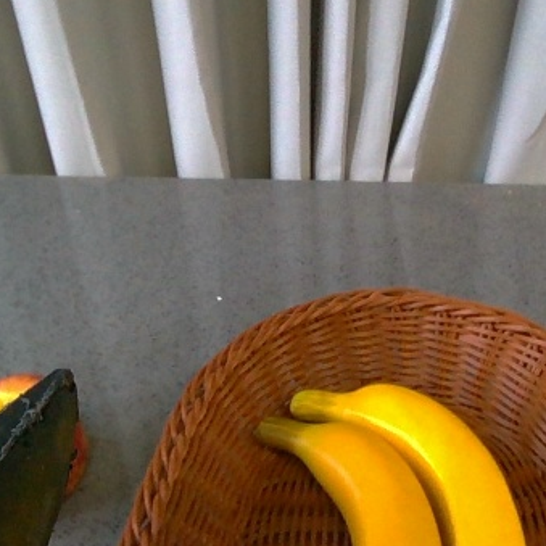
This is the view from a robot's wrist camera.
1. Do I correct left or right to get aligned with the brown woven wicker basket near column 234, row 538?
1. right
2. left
2
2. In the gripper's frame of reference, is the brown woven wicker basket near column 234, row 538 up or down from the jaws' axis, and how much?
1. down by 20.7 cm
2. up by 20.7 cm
1
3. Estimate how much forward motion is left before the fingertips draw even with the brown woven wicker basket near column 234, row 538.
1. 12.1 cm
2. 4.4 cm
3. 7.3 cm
1
